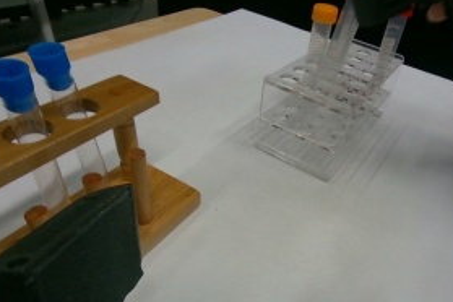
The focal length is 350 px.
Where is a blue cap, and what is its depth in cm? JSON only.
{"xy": [49, 60], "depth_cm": 16.7}
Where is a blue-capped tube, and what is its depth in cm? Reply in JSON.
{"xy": [7, 72], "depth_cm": 15.2}
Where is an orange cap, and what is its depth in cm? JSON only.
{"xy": [325, 10], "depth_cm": 29.6}
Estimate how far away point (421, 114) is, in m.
0.43
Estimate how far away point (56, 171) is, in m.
0.19
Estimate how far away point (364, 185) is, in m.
0.32
